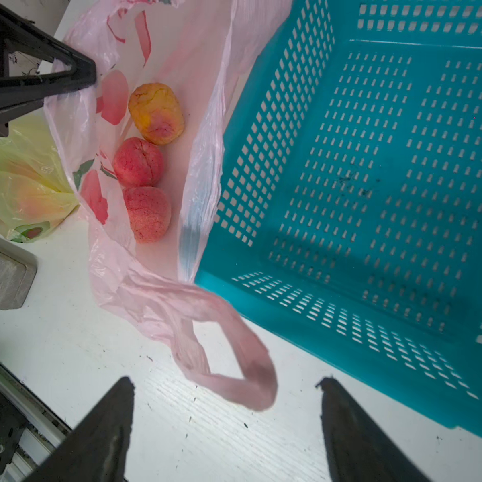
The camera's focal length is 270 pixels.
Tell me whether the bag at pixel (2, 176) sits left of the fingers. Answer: Yes
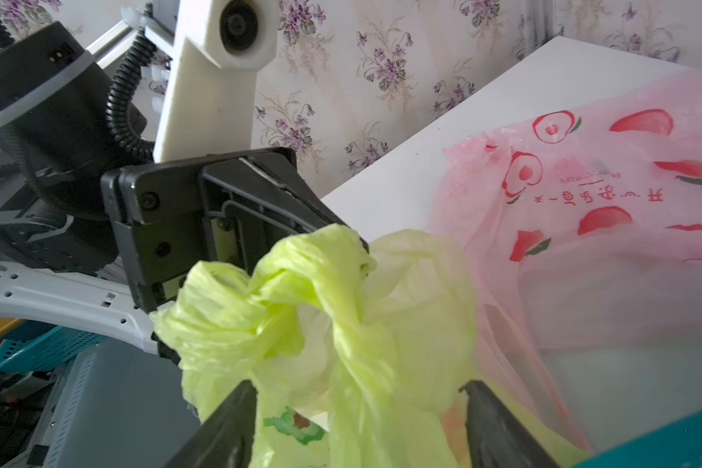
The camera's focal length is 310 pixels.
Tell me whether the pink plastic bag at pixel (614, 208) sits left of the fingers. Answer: No
